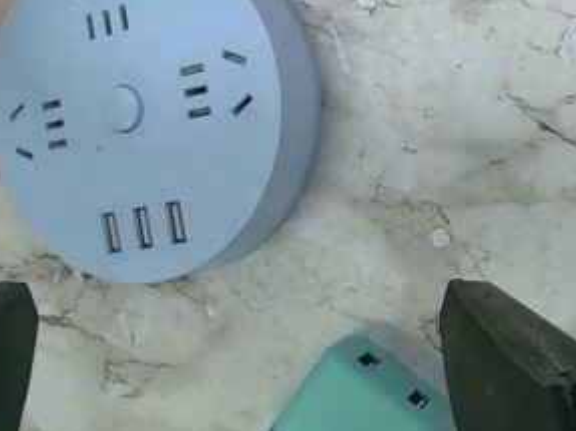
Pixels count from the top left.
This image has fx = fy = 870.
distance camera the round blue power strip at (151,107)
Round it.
around 26 centimeters
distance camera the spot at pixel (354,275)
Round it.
around 27 centimeters
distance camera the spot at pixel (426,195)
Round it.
around 26 centimeters
